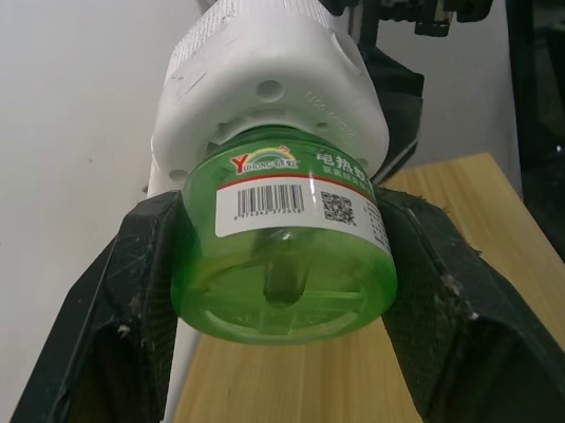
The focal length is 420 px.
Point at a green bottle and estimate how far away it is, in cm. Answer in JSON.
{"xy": [283, 262], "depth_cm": 6.9}
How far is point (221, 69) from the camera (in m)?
0.087
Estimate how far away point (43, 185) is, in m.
0.275
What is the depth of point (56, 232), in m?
0.273
